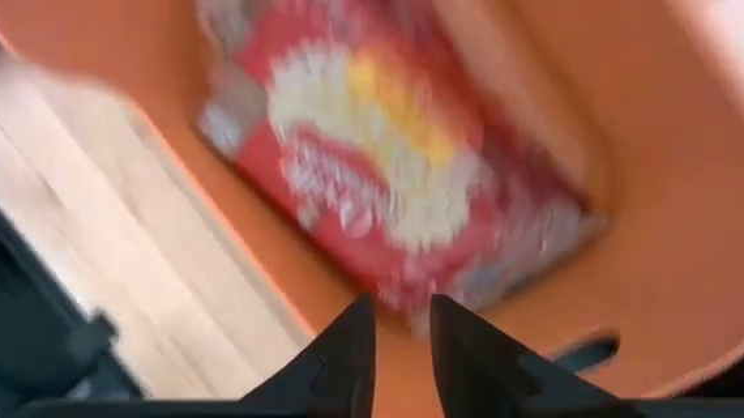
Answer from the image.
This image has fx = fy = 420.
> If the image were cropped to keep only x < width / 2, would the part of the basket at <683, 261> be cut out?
yes
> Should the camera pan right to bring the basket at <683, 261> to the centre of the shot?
yes
